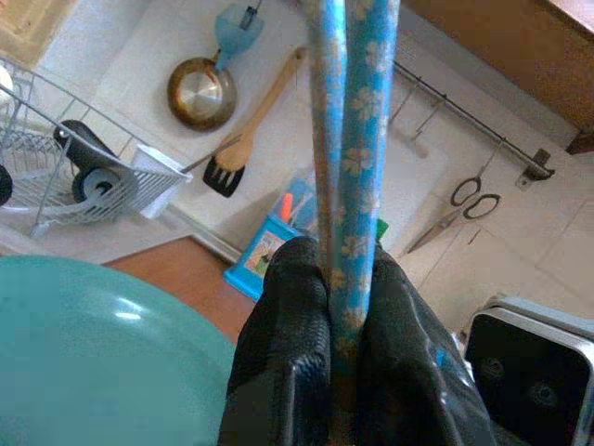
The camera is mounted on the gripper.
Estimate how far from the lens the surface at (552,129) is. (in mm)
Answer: 755 mm.
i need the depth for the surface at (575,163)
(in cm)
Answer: 76 cm.
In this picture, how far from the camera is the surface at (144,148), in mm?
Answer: 604 mm.
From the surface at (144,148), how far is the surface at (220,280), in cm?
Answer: 25 cm.
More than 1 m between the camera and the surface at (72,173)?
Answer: No.
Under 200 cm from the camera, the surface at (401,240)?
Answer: Yes.
